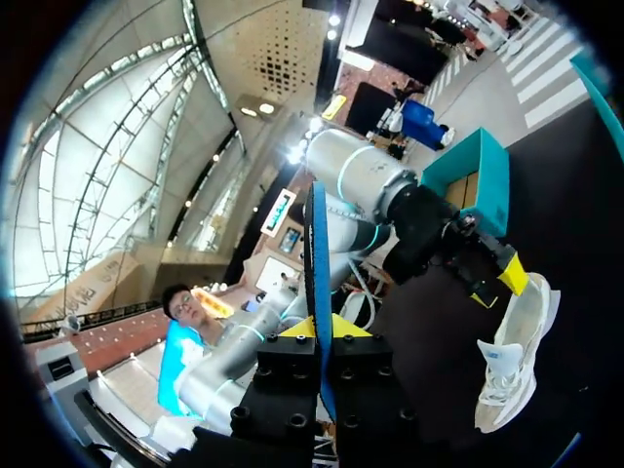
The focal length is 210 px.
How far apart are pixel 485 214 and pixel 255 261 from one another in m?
7.22

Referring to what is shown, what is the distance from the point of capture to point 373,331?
84.7 centimetres

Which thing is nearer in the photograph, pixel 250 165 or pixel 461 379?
pixel 461 379

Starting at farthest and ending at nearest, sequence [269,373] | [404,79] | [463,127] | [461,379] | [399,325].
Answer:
[404,79] → [463,127] → [399,325] → [461,379] → [269,373]

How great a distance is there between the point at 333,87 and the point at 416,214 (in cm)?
705.9

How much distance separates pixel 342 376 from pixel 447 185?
0.91 meters

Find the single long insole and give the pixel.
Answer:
(317, 245)

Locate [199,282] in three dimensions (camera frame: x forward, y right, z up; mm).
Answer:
(6189, -4480, -1497)

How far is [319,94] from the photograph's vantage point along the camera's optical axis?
5.50m

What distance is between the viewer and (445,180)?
0.74 metres

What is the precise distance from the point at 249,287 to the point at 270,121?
19.199ft

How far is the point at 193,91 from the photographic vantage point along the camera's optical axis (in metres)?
3.31

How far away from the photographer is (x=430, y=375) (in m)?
0.40

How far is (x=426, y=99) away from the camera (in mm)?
4368

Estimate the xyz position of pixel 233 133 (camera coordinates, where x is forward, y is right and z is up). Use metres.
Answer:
(5.537, -2.995, 3.472)

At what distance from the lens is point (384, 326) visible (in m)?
0.79

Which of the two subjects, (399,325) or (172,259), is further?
(172,259)

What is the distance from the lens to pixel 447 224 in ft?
0.63
